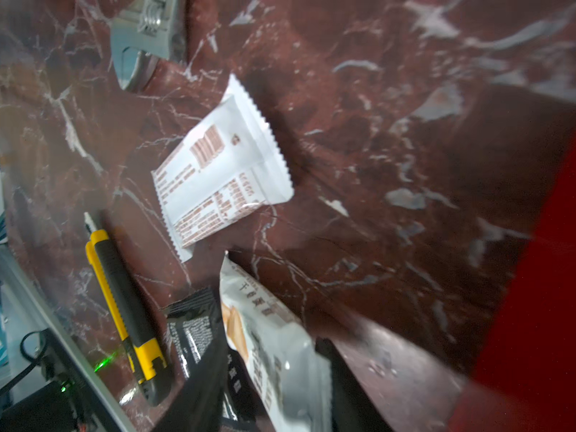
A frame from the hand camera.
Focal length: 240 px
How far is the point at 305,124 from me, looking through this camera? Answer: 109mm
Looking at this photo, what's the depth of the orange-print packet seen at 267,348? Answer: 87mm
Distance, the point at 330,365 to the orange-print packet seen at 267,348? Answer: 22mm
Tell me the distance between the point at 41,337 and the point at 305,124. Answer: 464mm
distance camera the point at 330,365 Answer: 79mm
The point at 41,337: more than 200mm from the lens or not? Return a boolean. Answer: True
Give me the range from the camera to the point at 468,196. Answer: 88mm
